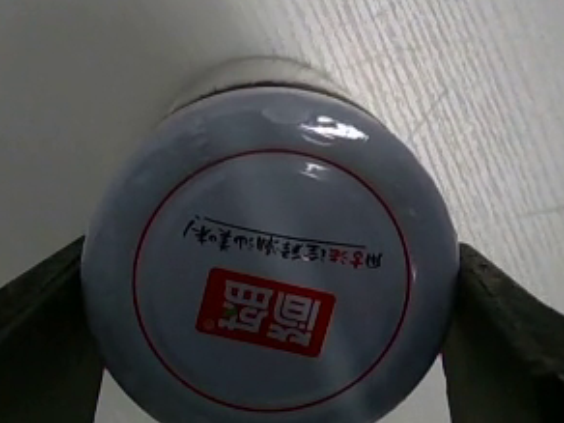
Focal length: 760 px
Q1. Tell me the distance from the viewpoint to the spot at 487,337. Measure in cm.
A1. About 10.7 cm

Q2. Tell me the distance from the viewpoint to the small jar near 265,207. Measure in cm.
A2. About 11.3 cm

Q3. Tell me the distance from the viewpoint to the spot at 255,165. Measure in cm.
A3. About 11.1 cm

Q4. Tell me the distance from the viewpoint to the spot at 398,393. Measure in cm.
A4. About 12.3 cm

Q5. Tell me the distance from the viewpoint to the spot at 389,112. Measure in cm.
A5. About 21.2 cm

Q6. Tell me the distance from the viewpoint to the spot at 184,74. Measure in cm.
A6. About 20.5 cm

